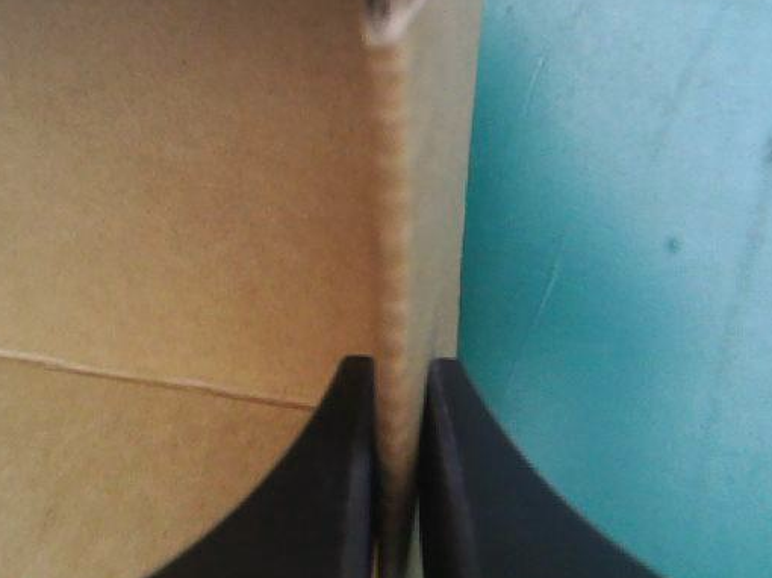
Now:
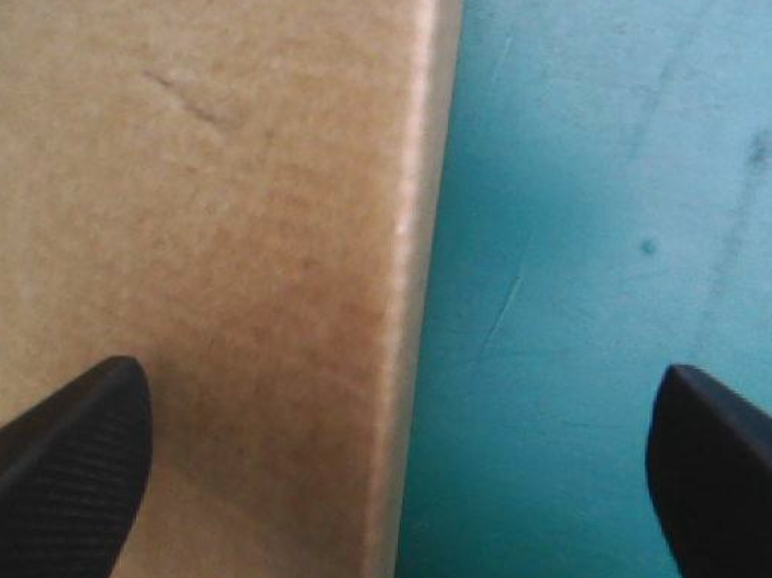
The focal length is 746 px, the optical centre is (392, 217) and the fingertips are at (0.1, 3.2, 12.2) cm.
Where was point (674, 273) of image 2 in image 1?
[700, 268]
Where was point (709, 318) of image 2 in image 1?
[736, 312]
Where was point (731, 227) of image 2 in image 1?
[752, 224]
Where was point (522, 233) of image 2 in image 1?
[557, 232]
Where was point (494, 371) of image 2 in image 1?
[535, 356]
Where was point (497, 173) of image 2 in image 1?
[532, 177]
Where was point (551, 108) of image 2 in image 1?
[580, 117]
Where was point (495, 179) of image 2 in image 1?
[531, 182]
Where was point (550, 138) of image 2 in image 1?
[579, 144]
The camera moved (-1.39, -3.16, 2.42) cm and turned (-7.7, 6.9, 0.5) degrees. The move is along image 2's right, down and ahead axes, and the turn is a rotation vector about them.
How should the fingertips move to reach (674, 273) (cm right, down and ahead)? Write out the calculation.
Same point in image 1: (700, 268)
Lens distortion: small
With the camera's turn undone = (700, 268) rotated by (7.7, -6.9, -0.5) degrees = (599, 165)
Shift in y = 165 - 273 = -108 px
Pixels from centre = 165 - 217 = -52 px
Depth = (focal length * move down - pixels from centre * move ahead) / shift = (746 * (-3.16) - (-52) * 2.42) / (-108) = (-2357.36 - (-125.84)) / (-108) = -2231.52 / (-108) = 20.7 cm
Right of the camera = (x - centre x) * depth / focal length = (674 - 392) * 20.7 / 746 = 7.8 cm
Down from the camera = (y - centre y) * depth / focal length = (273 - 217) * 20.7 / 746 = 1.6 cm
From the fingertips = (right, down, depth) - fingertips = (7.8, 1.6, 20.7) - (0.1, 3.2, 12.2) = (7.7, -1.6, 8.5) cm
Between the fingers? no
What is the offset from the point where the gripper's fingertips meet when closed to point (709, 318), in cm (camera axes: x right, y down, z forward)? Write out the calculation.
Same point in image 1: (736, 312)
Lens distortion: small
With the camera's turn undone = (736, 312) rotated by (7.7, -6.9, -0.5) degrees = (630, 207)
Shift in y = 207 - 318 = -111 px
Pixels from centre = 207 - 217 = -10 px
Depth = (focal length * move down - pixels from centre * move ahead) / shift = (746 * (-3.16) - (-10) * 2.42) / (-111) = (-2357.36 - (-24.2)) / (-111) = -2333.16 / (-111) = 21.0 cm
Right of the camera = (x - centre x) * depth / focal length = (709 - 392) * 21.0 / 746 = 8.9 cm
Down from the camera = (y - centre y) * depth / focal length = (318 - 217) * 21.0 / 746 = 2.8 cm
From the fingertips = (right, down, depth) - fingertips = (8.9, 2.8, 21.0) - (0.1, 3.2, 12.2) = (8.8, -0.4, 8.8) cm
Between the fingers? no
